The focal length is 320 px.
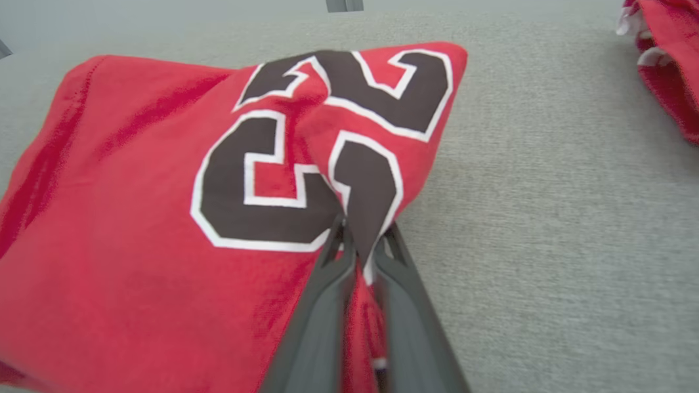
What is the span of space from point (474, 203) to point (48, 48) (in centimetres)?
58.1

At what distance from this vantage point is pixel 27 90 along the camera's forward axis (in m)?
0.331

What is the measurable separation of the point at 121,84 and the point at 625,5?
319 millimetres

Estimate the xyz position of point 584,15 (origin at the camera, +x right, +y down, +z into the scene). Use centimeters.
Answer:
(20.6, -15.9, 27.2)

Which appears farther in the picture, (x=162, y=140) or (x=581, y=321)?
(x=162, y=140)

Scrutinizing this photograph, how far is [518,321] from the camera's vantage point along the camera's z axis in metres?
0.127

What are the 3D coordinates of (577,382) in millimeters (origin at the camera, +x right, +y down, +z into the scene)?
(82, 67, 113)

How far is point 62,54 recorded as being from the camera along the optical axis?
391 mm

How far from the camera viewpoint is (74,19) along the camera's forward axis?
2.555 feet

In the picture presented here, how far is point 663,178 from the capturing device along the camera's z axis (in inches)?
6.07

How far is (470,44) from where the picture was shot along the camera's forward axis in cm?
25.4

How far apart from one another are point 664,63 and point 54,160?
356 mm

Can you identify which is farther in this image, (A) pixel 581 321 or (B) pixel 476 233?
(B) pixel 476 233

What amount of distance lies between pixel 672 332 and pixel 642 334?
12 mm

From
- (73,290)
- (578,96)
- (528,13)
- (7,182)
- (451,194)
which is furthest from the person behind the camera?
(528,13)

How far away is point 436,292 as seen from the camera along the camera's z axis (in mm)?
138

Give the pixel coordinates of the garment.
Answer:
(149,222)

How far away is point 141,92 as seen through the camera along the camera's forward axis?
0.165m
